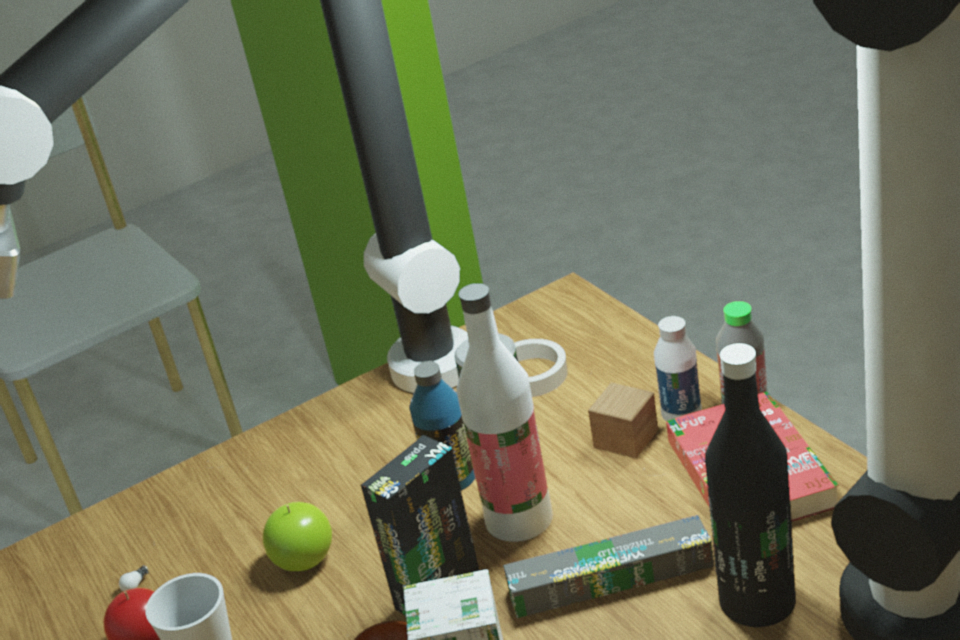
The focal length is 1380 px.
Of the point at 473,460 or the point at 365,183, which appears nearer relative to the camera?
the point at 473,460

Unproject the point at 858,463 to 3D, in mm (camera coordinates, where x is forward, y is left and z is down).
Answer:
(1519, -417, 158)

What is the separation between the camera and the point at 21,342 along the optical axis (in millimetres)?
2769

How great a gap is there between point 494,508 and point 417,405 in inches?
5.79

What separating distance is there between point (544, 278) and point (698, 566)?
2.139 m

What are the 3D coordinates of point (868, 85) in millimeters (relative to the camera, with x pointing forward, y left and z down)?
(1015, -286, -173)

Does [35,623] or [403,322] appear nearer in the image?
[35,623]

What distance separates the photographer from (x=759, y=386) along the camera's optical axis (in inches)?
63.09

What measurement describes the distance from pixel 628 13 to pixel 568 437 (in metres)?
3.555

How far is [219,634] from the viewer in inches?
54.20

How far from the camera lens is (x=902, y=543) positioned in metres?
1.206

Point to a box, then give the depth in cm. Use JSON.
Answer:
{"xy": [608, 566], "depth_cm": 139.7}

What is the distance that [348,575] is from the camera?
1505mm

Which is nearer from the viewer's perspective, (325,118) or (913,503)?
(913,503)

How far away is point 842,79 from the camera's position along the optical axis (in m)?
4.204

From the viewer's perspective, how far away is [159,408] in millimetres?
3321

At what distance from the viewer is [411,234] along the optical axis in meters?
1.664

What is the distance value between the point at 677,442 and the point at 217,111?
10.015 feet
